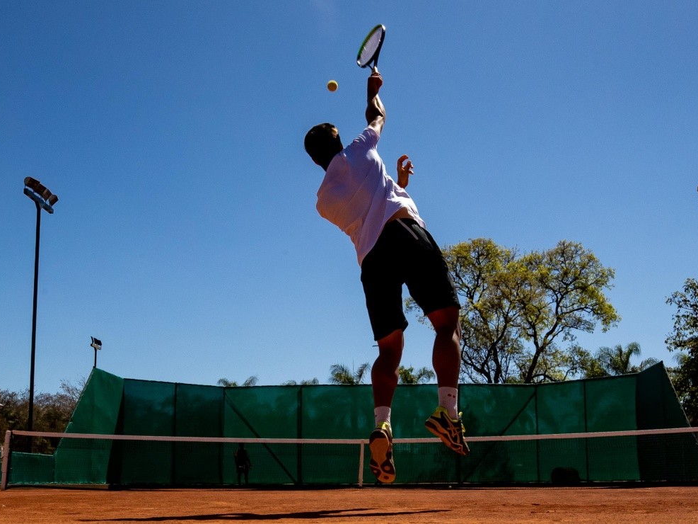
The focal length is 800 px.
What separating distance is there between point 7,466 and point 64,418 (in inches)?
1911

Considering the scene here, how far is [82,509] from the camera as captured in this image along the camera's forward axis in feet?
13.4

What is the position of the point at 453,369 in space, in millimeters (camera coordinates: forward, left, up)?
(4096, -539, -555)

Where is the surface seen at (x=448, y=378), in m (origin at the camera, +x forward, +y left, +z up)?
(4.08, -0.51, -0.60)

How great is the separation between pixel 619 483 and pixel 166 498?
11874 mm

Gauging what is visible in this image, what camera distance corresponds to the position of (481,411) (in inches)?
684

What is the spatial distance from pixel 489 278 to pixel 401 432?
69.1ft

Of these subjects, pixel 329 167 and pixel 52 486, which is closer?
pixel 329 167

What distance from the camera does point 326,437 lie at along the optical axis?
679 inches

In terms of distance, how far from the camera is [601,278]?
122ft

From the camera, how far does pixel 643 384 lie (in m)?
16.5

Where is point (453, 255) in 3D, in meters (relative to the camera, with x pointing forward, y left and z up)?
(37.76, -4.97, 0.29)

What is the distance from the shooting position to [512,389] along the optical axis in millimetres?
17495

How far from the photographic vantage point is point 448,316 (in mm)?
4065

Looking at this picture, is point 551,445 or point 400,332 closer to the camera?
point 400,332

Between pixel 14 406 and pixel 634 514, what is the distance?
60815mm

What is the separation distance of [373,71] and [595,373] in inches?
1481

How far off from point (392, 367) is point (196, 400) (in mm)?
14096

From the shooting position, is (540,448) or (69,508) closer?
(69,508)

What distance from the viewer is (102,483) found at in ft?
52.9

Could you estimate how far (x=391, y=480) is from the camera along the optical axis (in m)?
3.73
